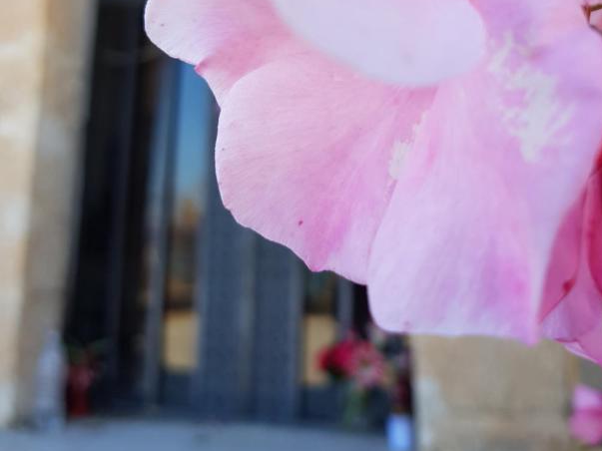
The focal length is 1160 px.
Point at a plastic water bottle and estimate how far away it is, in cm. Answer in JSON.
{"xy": [50, 384], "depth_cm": 349.6}
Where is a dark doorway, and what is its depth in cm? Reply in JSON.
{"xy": [186, 249], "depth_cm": 390.9}
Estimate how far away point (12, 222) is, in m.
3.517
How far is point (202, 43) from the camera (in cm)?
96.7
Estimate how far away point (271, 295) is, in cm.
371.9
